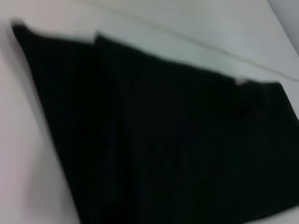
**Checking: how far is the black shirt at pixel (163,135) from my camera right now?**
29.7 cm

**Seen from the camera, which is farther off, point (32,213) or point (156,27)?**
point (156,27)

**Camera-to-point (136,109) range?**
28.4 cm

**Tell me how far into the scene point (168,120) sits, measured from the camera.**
31.4 cm

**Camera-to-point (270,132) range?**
44.9 cm

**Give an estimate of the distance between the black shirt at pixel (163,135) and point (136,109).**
4.1 cm

